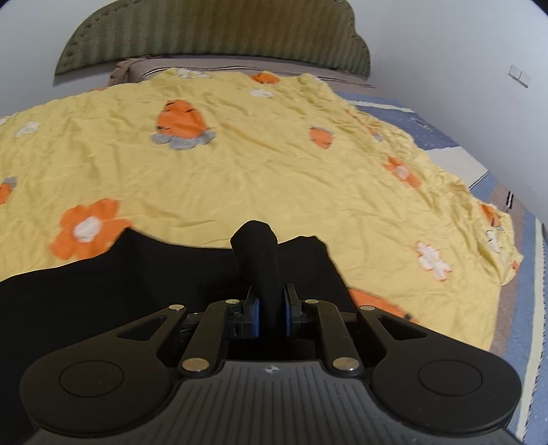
sensor-to-point at (242,102) distance: 50.9cm
the point at (71,160) range from camera: 27.8cm
camera range to the point at (459,121): 132.1cm
